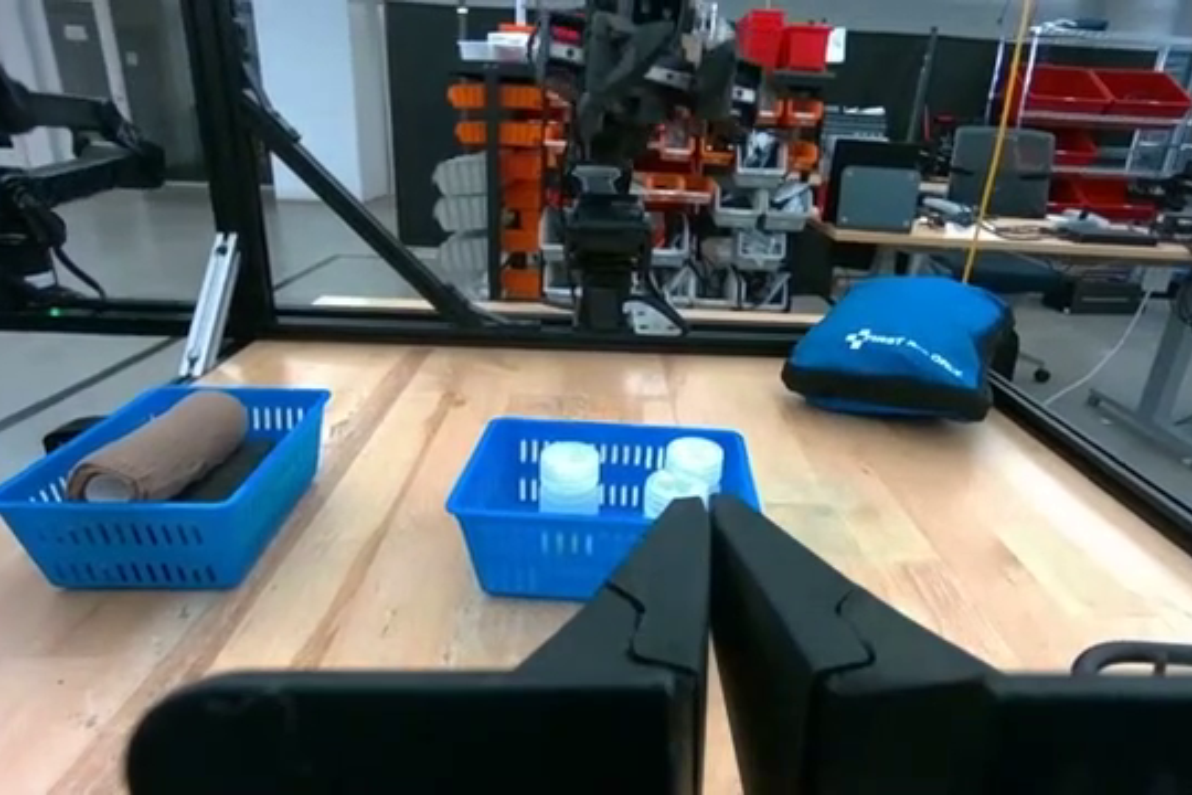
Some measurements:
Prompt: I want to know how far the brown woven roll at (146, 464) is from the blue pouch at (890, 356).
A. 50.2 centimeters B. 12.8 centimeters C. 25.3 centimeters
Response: A

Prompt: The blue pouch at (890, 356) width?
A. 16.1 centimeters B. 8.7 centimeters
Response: A

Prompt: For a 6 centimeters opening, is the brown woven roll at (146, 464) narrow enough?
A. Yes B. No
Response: A

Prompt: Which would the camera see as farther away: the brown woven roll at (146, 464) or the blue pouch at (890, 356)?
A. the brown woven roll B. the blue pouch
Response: B

